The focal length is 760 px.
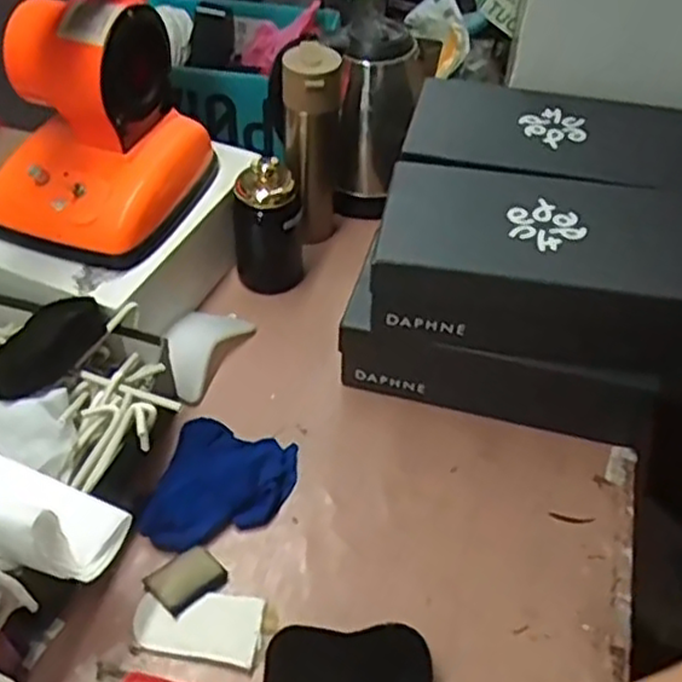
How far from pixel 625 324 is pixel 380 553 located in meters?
0.294

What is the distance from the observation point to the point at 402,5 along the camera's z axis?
1184mm

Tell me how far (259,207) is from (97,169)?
0.551 ft

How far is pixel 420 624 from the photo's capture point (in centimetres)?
63.1

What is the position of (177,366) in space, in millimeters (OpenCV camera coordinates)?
(-168, 27, 777)

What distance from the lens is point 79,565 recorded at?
53.9 cm

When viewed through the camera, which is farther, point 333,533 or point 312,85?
point 312,85

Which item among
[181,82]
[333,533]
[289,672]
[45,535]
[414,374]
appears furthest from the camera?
[181,82]

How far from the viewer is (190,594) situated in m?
0.636

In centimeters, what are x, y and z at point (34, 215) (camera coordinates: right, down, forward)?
(-30.4, -12.4, 74.4)

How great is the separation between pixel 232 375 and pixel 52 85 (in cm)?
33.8

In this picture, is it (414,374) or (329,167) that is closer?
(414,374)

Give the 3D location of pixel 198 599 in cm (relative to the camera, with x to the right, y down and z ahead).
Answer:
(-11.8, 21.4, 63.5)

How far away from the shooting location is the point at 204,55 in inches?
43.91

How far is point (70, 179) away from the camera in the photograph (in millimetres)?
742

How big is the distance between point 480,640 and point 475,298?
0.927ft

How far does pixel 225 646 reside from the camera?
0.615 metres

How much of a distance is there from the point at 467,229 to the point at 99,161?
36.5 centimetres

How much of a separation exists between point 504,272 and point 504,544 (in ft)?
0.795

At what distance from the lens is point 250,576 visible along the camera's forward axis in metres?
0.660

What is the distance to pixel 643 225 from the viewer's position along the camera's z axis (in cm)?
71.7

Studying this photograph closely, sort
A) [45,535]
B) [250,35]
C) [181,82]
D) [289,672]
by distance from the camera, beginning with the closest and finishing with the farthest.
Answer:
[45,535] → [289,672] → [181,82] → [250,35]

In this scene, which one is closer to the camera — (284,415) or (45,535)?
(45,535)
